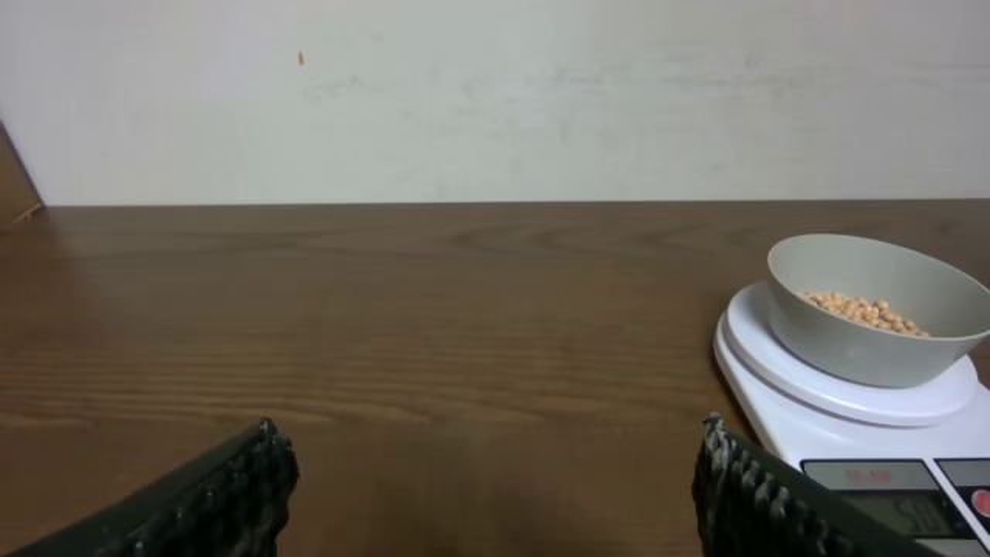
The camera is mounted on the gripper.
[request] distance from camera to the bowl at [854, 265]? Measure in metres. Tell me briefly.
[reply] Roughly 0.348 m.
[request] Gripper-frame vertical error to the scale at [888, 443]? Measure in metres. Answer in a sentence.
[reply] The TCP, moving up or down in the gripper's frame to center on the scale at [888, 443], needs to go 0.128 m down.
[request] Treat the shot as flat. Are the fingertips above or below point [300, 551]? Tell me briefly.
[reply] The fingertips appear above point [300, 551] in the shot.
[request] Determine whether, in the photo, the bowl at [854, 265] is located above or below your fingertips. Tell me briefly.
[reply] In the photo, the bowl at [854, 265] is above the fingertips.
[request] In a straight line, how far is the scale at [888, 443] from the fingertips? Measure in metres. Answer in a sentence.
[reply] The fingertips are 0.282 m from the scale at [888, 443].
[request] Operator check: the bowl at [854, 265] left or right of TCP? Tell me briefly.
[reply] My answer: right.
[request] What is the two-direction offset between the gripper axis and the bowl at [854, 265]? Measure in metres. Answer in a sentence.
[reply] In gripper coordinates, pointing the fingers straight at the bowl at [854, 265] calls for a shift of 0.248 m right and 0.072 m down.
